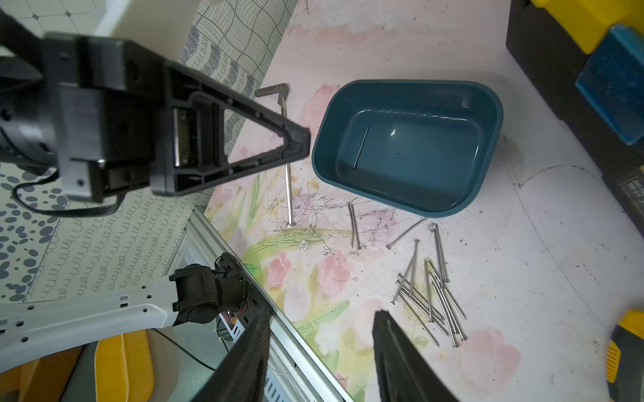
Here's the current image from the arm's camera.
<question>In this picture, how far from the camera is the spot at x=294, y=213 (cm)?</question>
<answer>Approx. 46.9 centimetres</answer>
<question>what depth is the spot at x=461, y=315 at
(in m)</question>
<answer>Approx. 0.288 metres</answer>
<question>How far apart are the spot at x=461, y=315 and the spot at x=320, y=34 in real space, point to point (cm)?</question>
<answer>Approx. 57.9 centimetres</answer>
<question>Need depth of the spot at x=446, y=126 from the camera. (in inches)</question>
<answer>Approx. 13.3 inches</answer>
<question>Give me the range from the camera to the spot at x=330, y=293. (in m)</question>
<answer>Approx. 0.391 metres</answer>
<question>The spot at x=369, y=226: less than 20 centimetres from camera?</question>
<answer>No</answer>
